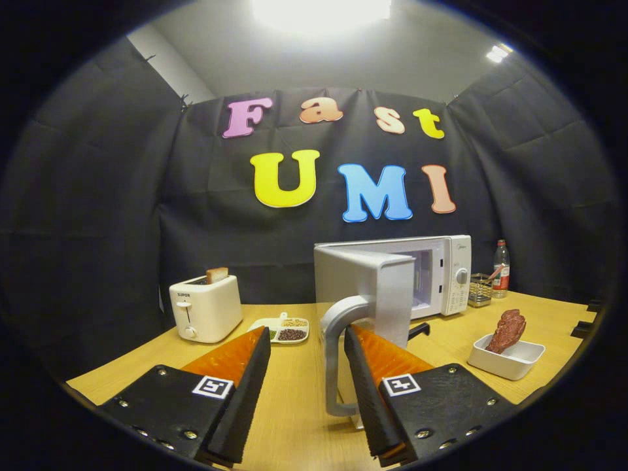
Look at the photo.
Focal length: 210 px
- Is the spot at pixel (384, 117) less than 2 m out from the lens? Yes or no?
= Yes
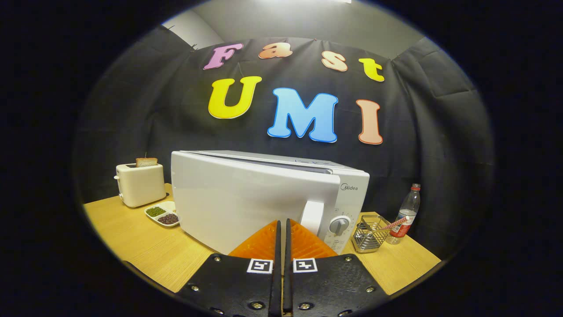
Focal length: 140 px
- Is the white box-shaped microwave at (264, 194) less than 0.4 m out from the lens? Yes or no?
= Yes
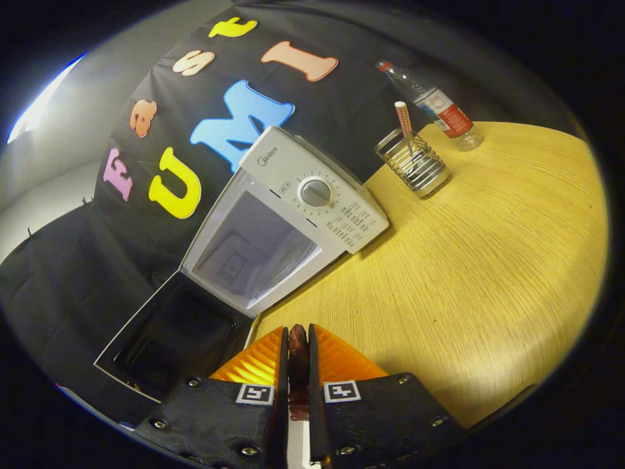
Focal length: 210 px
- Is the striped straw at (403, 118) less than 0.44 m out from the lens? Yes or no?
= Yes
